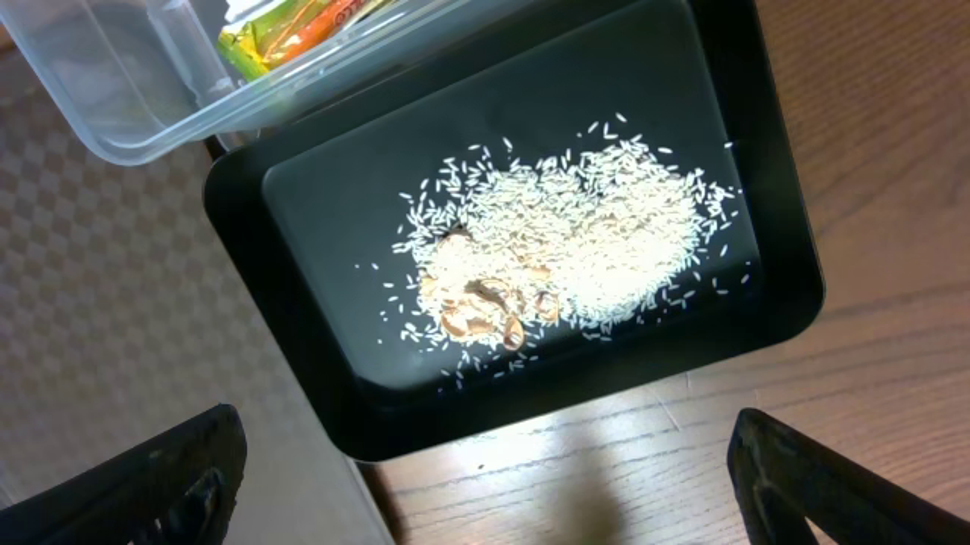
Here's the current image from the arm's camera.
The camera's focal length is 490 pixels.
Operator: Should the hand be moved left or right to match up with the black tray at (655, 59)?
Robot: right
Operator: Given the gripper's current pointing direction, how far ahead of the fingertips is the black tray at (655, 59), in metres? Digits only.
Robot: 0.193
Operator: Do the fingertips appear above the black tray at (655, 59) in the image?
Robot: no
